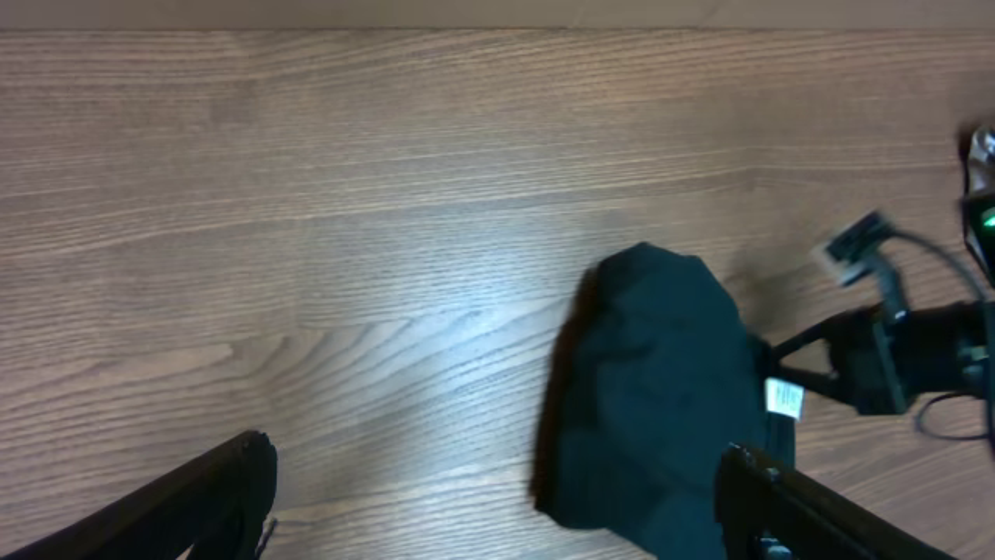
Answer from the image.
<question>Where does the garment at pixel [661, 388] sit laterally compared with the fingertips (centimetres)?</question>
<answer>12.2cm to the right</answer>
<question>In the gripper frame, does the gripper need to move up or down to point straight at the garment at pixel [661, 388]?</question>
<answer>down</answer>
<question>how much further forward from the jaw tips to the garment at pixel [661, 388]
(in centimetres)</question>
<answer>23.5cm</answer>
